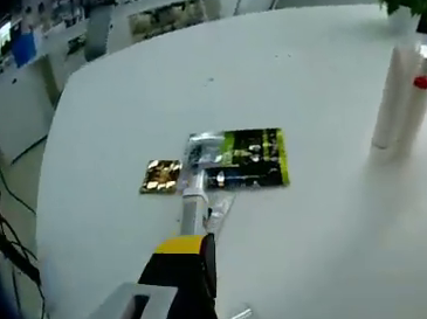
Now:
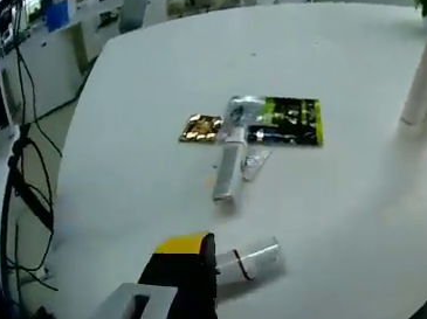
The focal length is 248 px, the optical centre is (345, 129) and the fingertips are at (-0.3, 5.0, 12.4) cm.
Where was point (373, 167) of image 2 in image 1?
[347, 203]
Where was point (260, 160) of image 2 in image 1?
[224, 209]
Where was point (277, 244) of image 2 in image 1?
[251, 308]
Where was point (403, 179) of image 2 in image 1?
[381, 211]
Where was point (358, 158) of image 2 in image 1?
[329, 194]
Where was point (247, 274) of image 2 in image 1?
out of view
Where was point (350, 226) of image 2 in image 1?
[328, 275]
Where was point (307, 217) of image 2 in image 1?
[280, 272]
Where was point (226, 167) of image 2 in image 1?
[187, 225]
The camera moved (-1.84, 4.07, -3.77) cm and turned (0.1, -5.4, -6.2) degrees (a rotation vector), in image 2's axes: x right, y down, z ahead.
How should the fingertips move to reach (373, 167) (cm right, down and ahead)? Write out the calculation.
Same point in image 1: (347, 203)
Lens distortion: small
With the camera's turn undone = (347, 203) rotated by (-0.1, 5.4, 6.2) degrees = (362, 205)
Parallax in y = 205 - 167 = 38 px
Pixels from centre = 205 - 129 = 76 px
Depth = (focal length * move down - pixels from centre * move ahead) / parallax = (248 * 4.07 - 76 * (-3.77)) / 38 = (1009.36 - (-286.52)) / 38 = 1295.88 / 38 = 34.1 cm
Right of the camera ~ 4.0 cm
Down from the camera ~ 5.3 cm
Offset = (right, down, depth) - fingertips = (4.0, 5.3, 34.1) - (-0.3, 5.0, 12.4) = (4.3, 0.3, 21.7) cm
Would the fingertips close on that exact spot? no
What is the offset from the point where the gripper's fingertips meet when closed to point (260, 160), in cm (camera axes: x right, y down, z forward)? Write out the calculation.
Same point in image 1: (224, 209)
Lens distortion: too large to triangulate
Estimated depth ~ 31.2 cm
Right of the camera ~ -11.2 cm
Down from the camera ~ 4.1 cm
Offset = (right, down, depth) - fingertips = (-11.2, 4.1, 31.2) - (-0.3, 5.0, 12.4) = (-10.9, -0.9, 18.8) cm
Would the fingertips close on that exact spot? no
